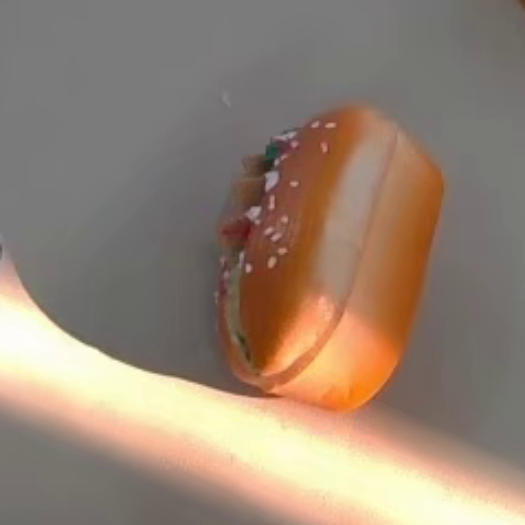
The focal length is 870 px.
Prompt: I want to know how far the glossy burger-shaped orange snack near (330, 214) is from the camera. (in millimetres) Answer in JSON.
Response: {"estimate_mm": 196}

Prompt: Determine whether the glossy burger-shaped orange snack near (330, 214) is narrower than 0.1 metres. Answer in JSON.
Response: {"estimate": true}

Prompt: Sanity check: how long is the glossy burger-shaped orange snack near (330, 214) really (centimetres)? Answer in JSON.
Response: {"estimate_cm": 7.2}

